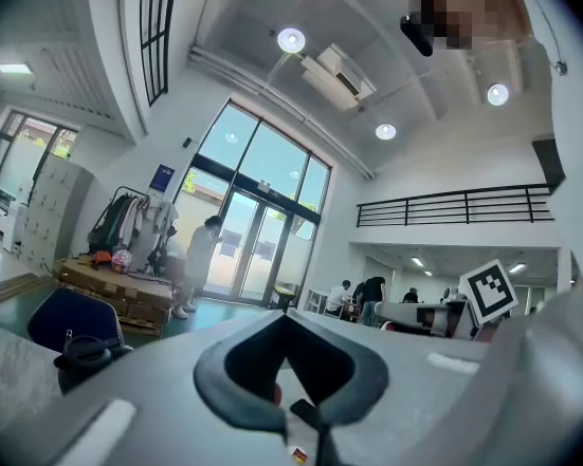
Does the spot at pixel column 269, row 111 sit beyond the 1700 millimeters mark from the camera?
yes

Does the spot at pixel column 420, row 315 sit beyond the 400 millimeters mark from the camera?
no

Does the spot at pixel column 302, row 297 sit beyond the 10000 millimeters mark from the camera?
no

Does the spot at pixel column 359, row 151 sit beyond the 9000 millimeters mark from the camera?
no

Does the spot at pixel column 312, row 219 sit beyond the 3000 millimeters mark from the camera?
yes

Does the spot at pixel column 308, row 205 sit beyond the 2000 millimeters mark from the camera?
yes

